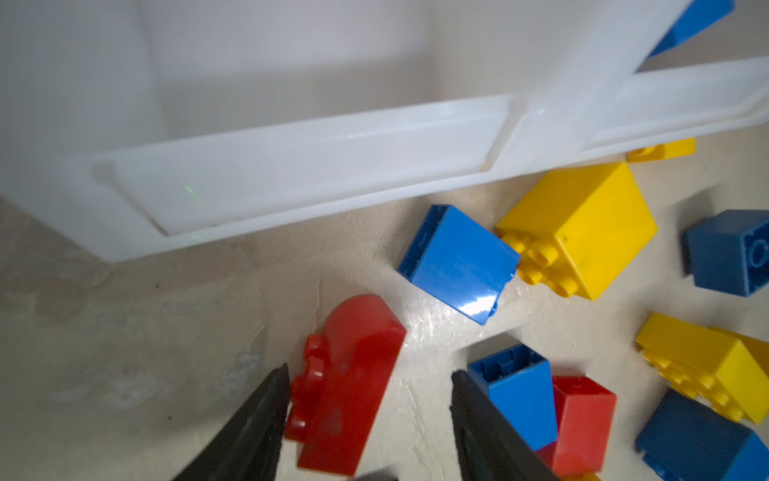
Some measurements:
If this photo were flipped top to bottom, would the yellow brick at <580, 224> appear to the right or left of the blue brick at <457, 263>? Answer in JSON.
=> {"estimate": "right"}
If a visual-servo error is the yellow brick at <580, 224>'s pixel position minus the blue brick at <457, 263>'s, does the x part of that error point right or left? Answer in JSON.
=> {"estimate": "right"}
